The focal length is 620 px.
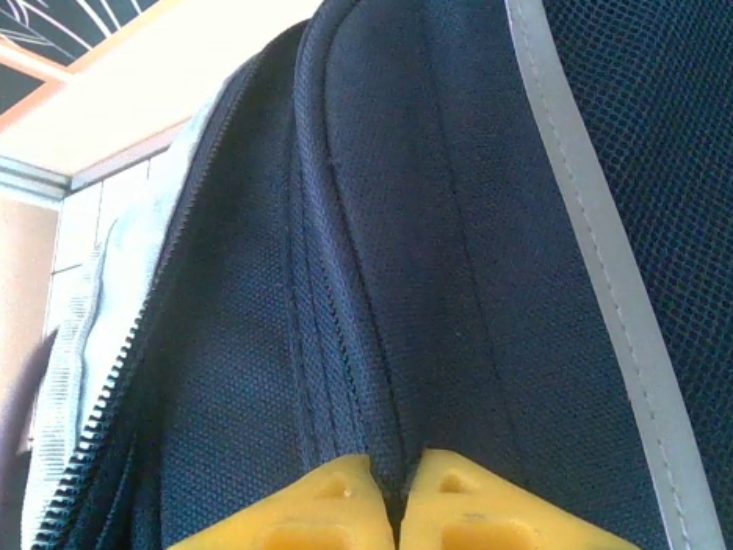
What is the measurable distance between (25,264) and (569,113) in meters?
0.830

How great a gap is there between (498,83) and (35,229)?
833 mm

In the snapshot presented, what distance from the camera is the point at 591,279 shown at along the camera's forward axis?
0.416 ft

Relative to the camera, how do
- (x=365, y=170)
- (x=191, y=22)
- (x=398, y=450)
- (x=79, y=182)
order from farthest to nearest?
1. (x=79, y=182)
2. (x=191, y=22)
3. (x=365, y=170)
4. (x=398, y=450)

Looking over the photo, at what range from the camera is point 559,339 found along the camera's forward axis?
12.5cm

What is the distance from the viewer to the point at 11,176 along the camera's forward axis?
793mm

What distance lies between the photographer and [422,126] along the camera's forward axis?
0.127 meters

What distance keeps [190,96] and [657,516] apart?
59.9cm

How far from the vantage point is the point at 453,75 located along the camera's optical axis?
0.133 meters

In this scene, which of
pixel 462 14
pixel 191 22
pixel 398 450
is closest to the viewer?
pixel 398 450

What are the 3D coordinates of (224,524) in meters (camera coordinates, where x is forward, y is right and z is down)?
(0.072, -0.016, 0.028)

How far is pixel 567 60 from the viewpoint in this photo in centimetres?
13.4

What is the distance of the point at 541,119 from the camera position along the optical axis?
13.2 centimetres

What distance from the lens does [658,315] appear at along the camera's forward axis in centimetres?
12.6

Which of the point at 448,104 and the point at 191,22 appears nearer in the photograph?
the point at 448,104

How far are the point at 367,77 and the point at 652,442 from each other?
3.61 inches

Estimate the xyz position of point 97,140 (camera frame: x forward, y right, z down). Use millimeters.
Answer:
(721, -312, -157)

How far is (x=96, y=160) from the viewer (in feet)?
2.530

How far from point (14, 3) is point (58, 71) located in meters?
0.097

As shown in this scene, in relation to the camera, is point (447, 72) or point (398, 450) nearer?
point (398, 450)

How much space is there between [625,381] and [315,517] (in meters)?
0.077

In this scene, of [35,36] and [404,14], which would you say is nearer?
[404,14]

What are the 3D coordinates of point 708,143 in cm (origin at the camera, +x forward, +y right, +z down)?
(13.2, 7.5, -2.9)
